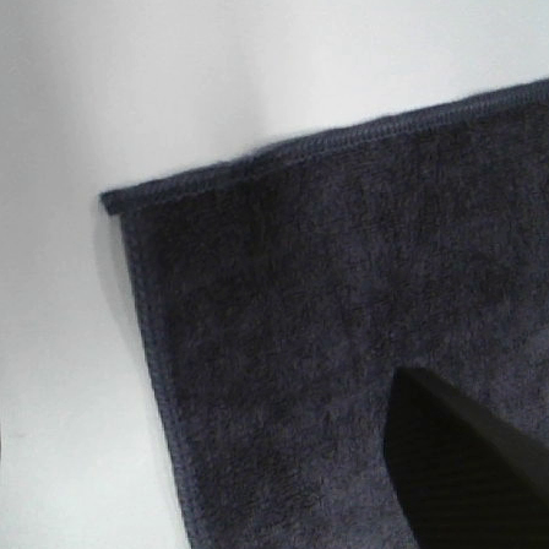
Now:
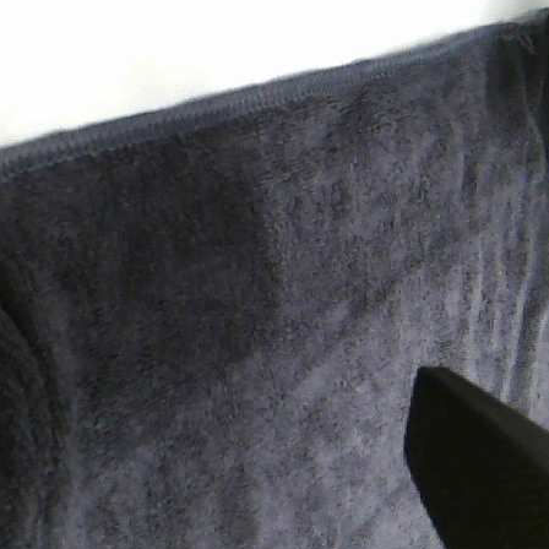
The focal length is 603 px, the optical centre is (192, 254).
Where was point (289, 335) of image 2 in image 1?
[534, 290]
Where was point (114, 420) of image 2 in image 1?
[402, 333]
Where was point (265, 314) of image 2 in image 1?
[516, 269]
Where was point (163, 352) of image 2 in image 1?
[439, 287]
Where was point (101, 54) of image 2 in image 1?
[419, 63]
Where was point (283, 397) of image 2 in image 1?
[524, 342]
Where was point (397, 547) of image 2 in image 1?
out of view
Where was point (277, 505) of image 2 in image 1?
hidden
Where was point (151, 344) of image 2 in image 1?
[431, 280]
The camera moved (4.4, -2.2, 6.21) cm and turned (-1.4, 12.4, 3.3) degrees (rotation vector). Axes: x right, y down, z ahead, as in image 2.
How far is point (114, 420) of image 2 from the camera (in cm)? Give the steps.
Same point in image 1: (402, 333)
Lens distortion: small
Without the rotation = (402, 333) rotated by (1.4, -12.4, -3.3) degrees = (267, 307)
Disparity in x = 267 − 114 = 153 px
Pixels from centre = 267 − 192 = 75 px
Depth = (focal length × move right − pixels from centre × move ahead) / disparity = (603 × 4.4 − 75 × 6.21) / 153 = (2653.2 − 465.75) / 153 = 2187.45 / 153 = 14.3 cm
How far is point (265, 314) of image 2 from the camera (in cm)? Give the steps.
Same point in image 1: (516, 269)
Lens distortion: small
Without the rotation = (516, 269) rotated by (1.4, -12.4, -3.3) degrees = (363, 240)
Disparity in x = 363 − 265 = 98 px
Pixels from centre = 363 − 192 = 171 px
Depth = (focal length × move right − pixels from centre × move ahead) / disparity = (603 × 4.4 − 171 × 6.21) / 98 = (2653.2 − 1061.91) / 98 = 1591.29 / 98 = 16.2 cm
